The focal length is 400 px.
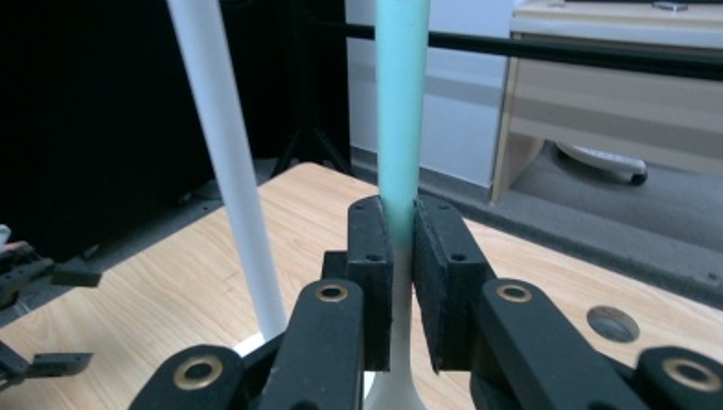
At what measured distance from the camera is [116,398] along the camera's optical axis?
1.258 feet

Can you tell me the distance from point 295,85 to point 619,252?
1299 millimetres

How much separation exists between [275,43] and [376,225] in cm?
179.1

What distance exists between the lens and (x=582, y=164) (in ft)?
6.070

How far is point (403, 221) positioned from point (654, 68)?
3.365 ft

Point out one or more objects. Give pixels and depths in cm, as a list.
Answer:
- post (225, 159): 19.1 cm

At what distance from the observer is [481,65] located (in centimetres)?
139.7

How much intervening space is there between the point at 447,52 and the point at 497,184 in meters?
0.547

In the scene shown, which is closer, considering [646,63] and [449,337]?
[449,337]

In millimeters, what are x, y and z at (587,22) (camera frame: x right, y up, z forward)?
(639, 515, 1116)

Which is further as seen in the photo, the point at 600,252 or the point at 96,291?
the point at 600,252

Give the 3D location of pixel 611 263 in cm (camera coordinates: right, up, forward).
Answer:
(82.4, -19.4, 130.5)

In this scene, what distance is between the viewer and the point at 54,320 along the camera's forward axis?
1.545ft

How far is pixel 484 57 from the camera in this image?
4.521 ft

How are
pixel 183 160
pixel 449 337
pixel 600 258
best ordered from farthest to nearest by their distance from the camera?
pixel 183 160
pixel 600 258
pixel 449 337

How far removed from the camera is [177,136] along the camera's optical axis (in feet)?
5.027

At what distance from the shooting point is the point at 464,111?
152.5cm

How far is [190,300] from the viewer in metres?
0.486
